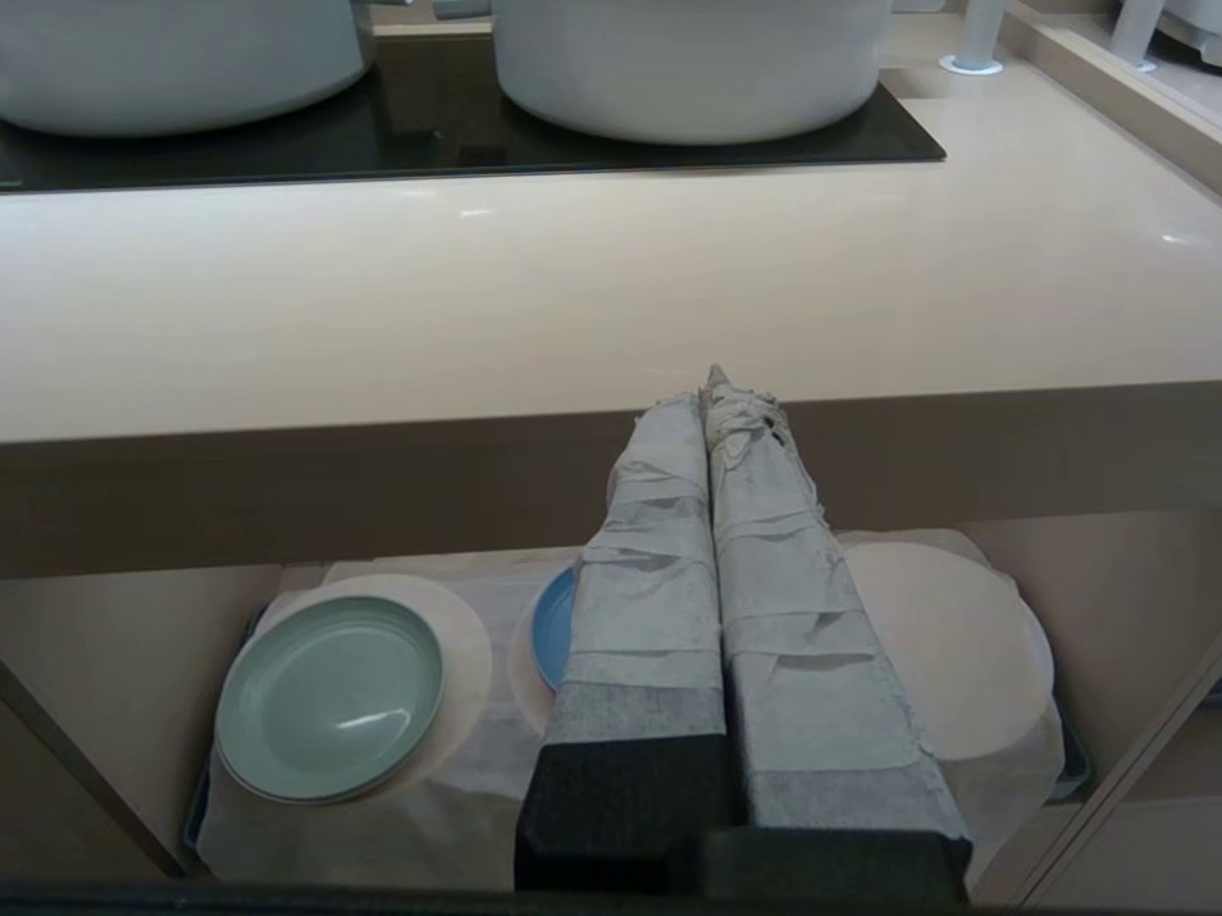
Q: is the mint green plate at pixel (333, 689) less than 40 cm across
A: yes
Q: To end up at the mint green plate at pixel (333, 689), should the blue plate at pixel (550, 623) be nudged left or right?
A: left
